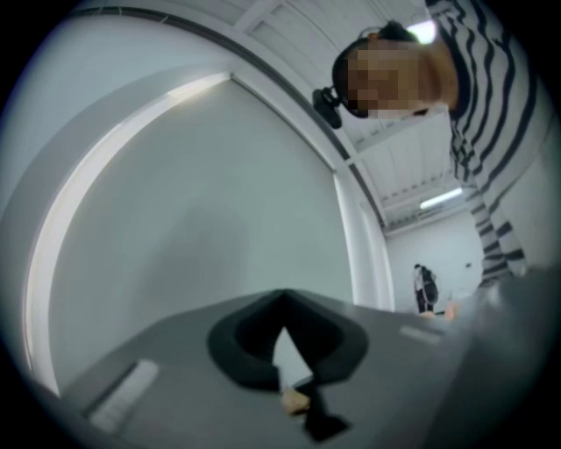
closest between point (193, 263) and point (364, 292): point (193, 263)
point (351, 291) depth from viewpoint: 958 millimetres
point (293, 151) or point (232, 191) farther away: point (293, 151)
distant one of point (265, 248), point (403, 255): point (403, 255)
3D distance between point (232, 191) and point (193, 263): 263 millimetres
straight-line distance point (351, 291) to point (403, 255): 3755 millimetres
